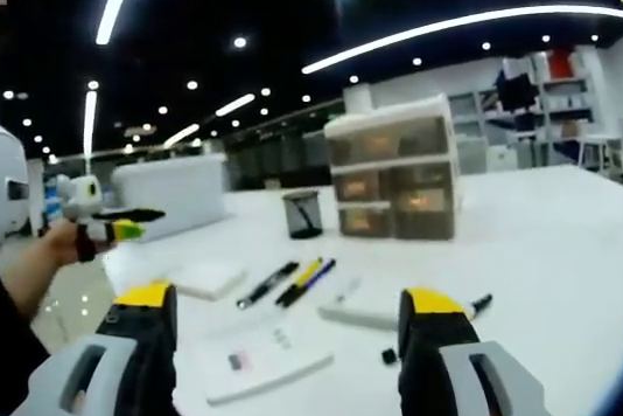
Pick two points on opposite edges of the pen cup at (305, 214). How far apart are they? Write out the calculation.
Physical size ≈ 7.5 cm
Endpoints: (286, 217), (319, 212)
Apparent size = √((319 - 286)² + (217 - 212)²) = 33 px
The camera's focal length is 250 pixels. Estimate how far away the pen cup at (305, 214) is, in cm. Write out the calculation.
Depth = focal length · physical size / apparent size = 250 · 7.5 / 33 = 56.8 cm
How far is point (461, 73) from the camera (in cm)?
402.5
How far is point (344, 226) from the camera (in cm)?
46.2
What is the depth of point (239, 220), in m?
0.862
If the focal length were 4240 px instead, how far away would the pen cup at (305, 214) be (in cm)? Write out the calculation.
Depth = focal length · physical size / apparent size = 4240 · 7.5 / 33 = 963.6 cm
